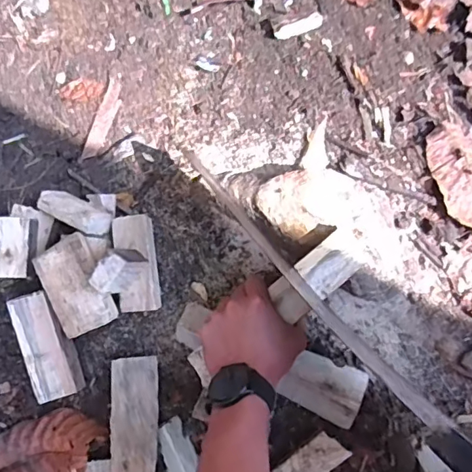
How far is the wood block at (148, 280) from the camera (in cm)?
57.1
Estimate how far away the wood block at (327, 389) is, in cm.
53.8
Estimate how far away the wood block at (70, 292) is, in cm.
53.7
